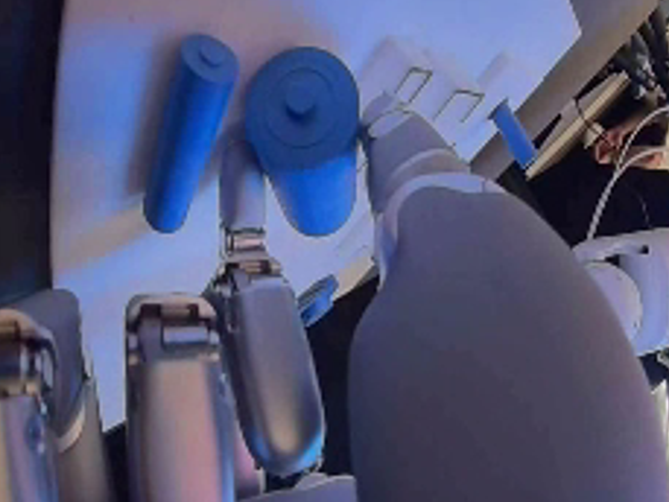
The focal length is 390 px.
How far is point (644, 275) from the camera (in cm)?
32.7
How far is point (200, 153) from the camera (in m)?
0.09
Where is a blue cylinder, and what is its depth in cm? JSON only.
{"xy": [205, 74], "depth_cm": 7.9}
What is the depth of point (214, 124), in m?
0.09
